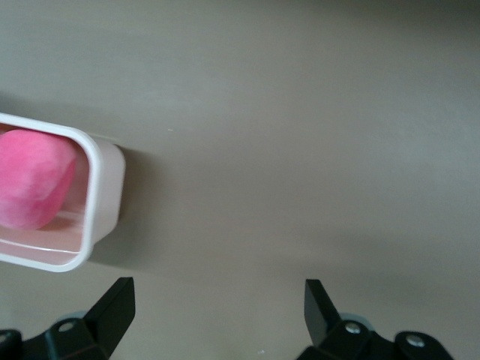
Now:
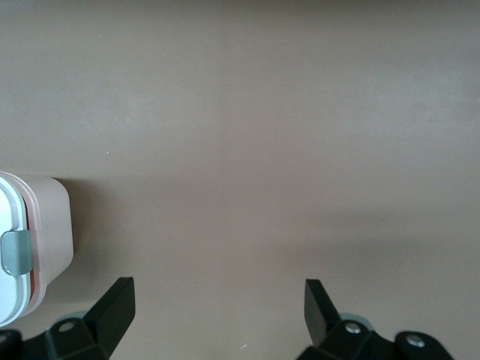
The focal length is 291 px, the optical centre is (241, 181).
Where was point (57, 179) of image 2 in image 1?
[117, 146]
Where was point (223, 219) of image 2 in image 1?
[269, 220]
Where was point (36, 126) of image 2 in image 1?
[108, 90]
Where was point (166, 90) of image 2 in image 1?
[241, 79]
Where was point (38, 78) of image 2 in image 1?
[121, 45]
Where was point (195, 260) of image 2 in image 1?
[232, 255]
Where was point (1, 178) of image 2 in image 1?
[75, 134]
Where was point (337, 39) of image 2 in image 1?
[430, 59]
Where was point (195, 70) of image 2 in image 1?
[274, 65]
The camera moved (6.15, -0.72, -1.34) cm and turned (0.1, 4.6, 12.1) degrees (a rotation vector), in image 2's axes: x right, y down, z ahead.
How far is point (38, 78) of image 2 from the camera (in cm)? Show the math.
In image 1: (121, 45)
Lens distortion: small
Corrected for the turn = (121, 45) rotated by (-0.1, -4.6, -12.1) degrees = (66, 72)
Disparity in x = 66 − 38 = 28 px
Pixels from centre = 66 − 241 = -175 px
Depth = (focal length × move right − pixels from centre × move ahead) / disparity = (291 × 6.15 − (-175) × (-1.34)) / 28 = (1789.65 − 234.5) / 28 = 1555.15 / 28 = 55.5 cm
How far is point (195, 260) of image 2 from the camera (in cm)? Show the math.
In image 1: (232, 255)
Lens distortion: small
Corrected for the turn = (232, 255) rotated by (-0.1, -4.6, -12.1) degrees = (225, 259)
Disparity in x = 225 − 195 = 30 px
Pixels from centre = 225 − 241 = -16 px
Depth = (focal length × move right − pixels from centre × move ahead) / disparity = (291 × 6.15 − (-16) × (-1.34)) / 30 = (1789.65 − 21.44) / 30 = 1768.21 / 30 = 58.9 cm
